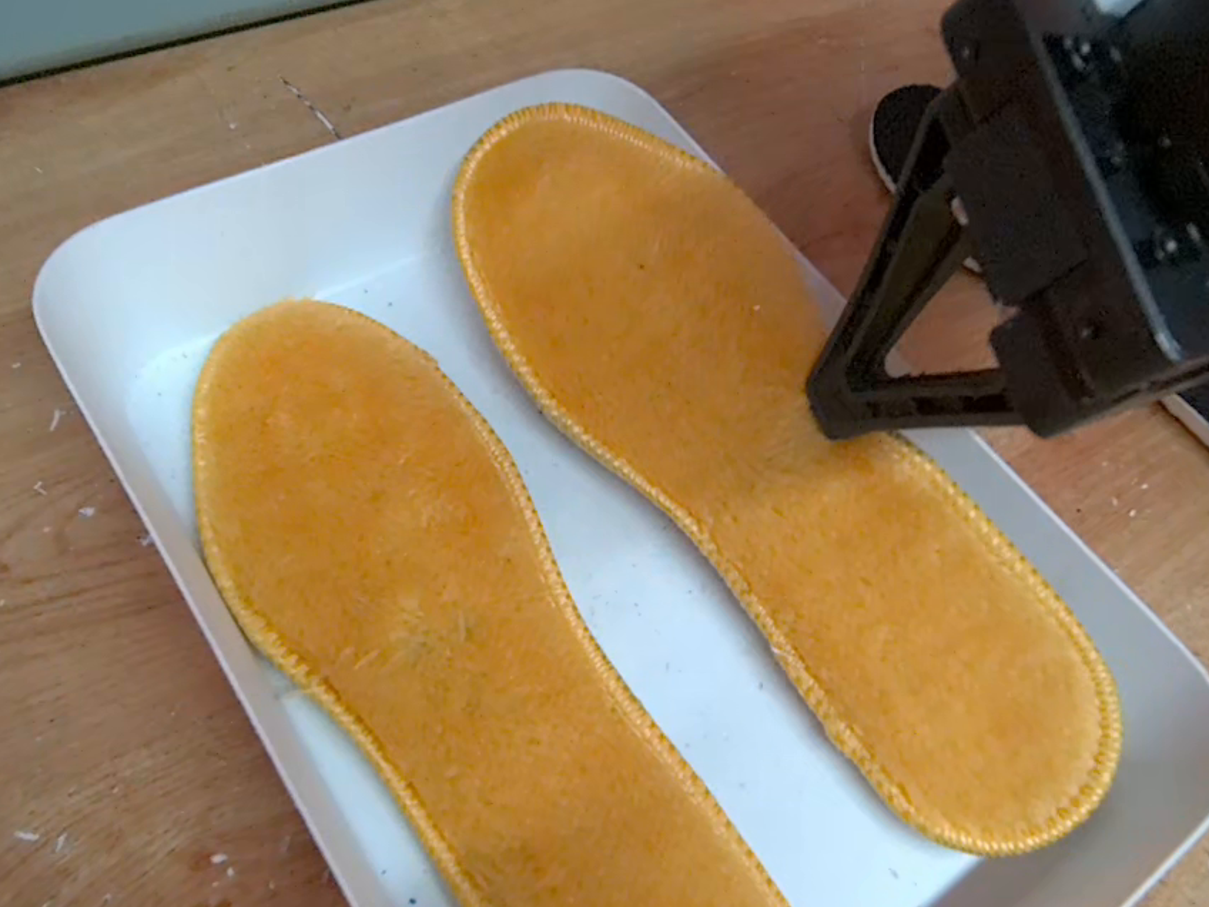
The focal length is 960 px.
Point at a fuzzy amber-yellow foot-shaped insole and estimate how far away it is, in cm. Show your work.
Location: (640, 288)
Opposite edges: (494, 130), (1090, 811)
Size in pixels = √((1090 - 494)² + (811 - 130)²) = 905 px
Physical size ≈ 24.5 cm
Depth = focal length × physical size / size in pixels = 960 × 24.5 / 905 = 26.0 cm
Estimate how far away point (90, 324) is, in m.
0.250
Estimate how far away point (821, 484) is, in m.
0.264
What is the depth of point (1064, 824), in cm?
23.1
